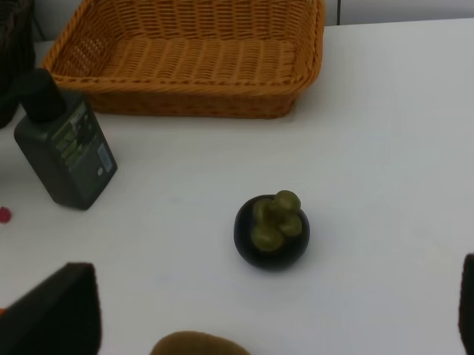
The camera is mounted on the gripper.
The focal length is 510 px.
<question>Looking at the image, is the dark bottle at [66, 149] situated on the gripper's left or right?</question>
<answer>To grasp the dark bottle at [66, 149], the jaws have to slide left.</answer>
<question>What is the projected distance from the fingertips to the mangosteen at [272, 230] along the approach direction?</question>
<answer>Along the tool axis, the mangosteen at [272, 230] sits beyond the tool tip by 0.251 meters.</answer>
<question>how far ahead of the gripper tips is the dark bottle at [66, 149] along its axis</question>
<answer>Moving straight along its axis, the tool tip reaches the level of the dark bottle at [66, 149] after 0.314 meters.</answer>
